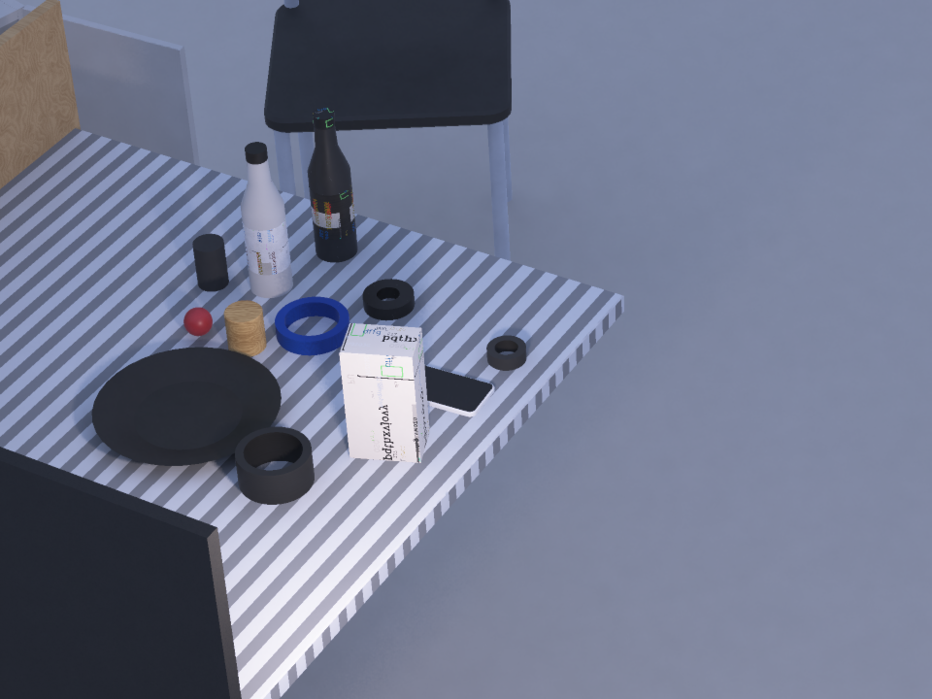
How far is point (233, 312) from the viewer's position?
386.2cm

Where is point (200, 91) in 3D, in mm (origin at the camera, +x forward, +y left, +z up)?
(5997, 557, 541)

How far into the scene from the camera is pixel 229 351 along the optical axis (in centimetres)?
385.6

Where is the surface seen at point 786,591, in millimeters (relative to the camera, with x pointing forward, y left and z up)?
(4683, -526, -397)

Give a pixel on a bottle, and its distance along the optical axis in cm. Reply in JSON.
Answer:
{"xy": [331, 193], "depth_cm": 397.1}

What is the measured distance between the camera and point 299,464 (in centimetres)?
361.7

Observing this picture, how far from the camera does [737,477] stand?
4919 millimetres

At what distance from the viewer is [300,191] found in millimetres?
5682

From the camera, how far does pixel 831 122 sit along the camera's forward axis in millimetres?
5777

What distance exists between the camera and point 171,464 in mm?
3673

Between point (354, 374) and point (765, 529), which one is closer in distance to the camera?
point (354, 374)

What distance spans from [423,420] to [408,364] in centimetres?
12.3

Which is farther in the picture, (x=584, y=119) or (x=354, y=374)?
(x=584, y=119)

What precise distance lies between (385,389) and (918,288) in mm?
1954

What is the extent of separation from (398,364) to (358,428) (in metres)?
0.124

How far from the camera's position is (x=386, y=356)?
3.582 meters

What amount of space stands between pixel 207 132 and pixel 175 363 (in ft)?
6.810

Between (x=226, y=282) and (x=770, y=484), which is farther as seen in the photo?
(x=770, y=484)
